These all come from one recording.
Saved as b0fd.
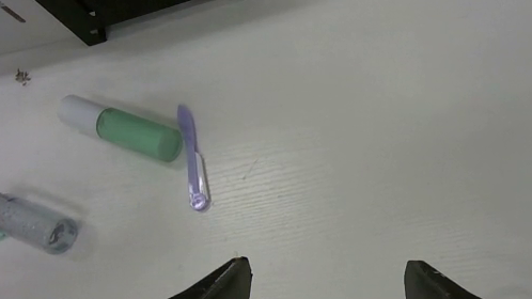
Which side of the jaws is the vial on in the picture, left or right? left
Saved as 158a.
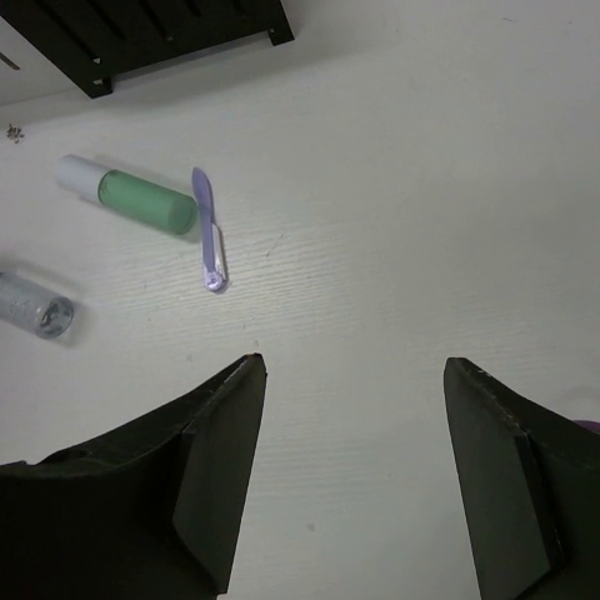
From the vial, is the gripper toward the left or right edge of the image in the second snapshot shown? right
